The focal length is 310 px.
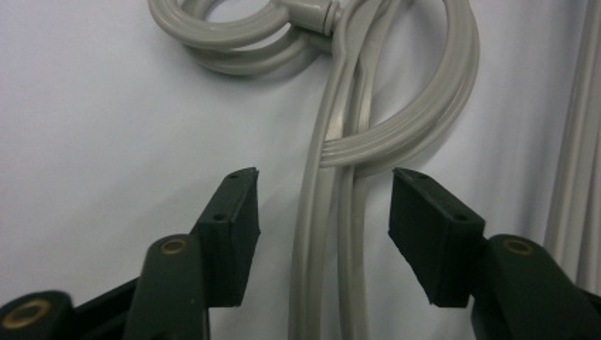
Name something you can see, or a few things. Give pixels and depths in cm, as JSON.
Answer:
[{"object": "hooks", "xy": [234, 34], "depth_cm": 11.9}]

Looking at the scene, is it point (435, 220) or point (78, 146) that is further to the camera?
point (78, 146)

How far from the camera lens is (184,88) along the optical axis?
0.13m

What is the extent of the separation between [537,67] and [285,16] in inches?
5.19

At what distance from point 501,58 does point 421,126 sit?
0.264ft

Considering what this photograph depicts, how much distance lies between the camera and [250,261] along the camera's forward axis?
0.271 feet

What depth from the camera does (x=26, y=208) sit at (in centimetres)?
11.3

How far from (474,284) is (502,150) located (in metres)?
0.09

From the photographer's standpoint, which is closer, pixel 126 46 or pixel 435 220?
pixel 435 220

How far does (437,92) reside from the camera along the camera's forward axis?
0.12 metres

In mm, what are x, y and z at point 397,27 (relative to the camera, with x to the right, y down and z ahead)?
(50, -72, 155)

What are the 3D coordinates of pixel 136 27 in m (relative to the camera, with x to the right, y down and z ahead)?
(-0.076, -0.066, 0.142)

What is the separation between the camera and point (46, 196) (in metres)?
0.12

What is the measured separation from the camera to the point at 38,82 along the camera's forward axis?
12.9 centimetres

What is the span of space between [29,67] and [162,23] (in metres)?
0.06

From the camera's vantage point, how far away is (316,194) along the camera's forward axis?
0.09m

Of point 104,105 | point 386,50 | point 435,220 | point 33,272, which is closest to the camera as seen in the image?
point 435,220

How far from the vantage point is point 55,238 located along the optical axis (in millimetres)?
110
